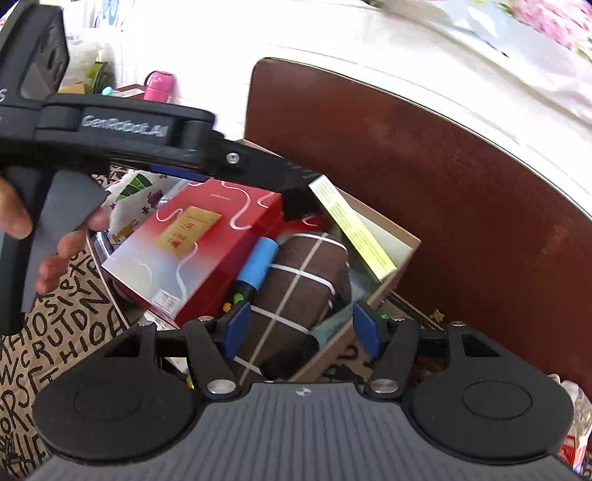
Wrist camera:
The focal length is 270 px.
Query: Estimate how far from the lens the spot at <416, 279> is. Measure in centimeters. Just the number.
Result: 32.6
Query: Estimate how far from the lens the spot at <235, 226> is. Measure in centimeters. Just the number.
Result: 20.8
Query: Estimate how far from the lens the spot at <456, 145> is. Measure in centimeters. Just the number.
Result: 23.4
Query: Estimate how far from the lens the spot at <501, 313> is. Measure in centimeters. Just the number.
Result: 25.5
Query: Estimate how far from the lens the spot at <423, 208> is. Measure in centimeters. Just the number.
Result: 28.7
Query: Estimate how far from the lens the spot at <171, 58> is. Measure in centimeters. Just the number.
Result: 51.4
